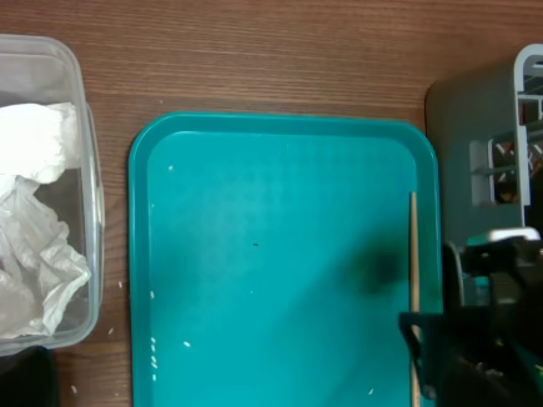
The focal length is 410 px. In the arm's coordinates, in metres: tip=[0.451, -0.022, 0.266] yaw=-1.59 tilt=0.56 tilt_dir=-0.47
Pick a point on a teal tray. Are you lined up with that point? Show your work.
Teal tray: pixel (269, 194)
Where the gripper would land: (165, 276)
Error right in the image ~ 0.094 m
Error up in the image ~ 0.077 m
Image right, in the arm's axes = (cos(yaw), sin(yaw)) = (cos(-1.59), sin(-1.59)) = (-0.019, -1.000)
Image up, in the arm's axes = (-sin(yaw), cos(yaw)) = (1.000, -0.019)
Move = error right * image right + error up * image up = 0.094 * (-0.019, -1.000) + 0.077 * (1.000, -0.019) = (0.075, -0.095) m
Goal = tip + move = (0.451, -0.022) + (0.075, -0.095) = (0.526, -0.117) m
Distance to move = sqrt(0.075**2 + (-0.095)**2) = 0.121 m
Lined up (within 0.02 m)? 0.121 >= 0.02, so no
